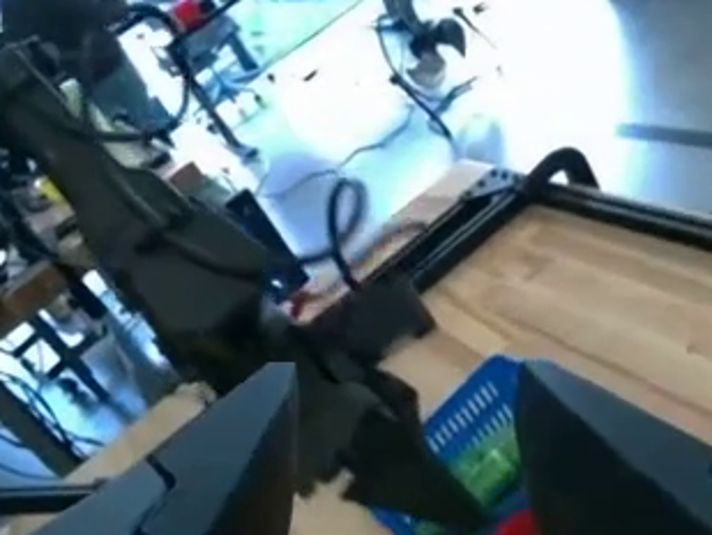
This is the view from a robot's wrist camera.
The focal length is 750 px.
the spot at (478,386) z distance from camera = 56.2 centimeters
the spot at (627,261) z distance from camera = 67.0 centimeters
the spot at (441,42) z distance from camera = 381.1 centimeters
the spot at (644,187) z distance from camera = 236.6 centimeters
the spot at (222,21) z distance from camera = 411.0 centimeters
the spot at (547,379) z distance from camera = 9.7 centimeters
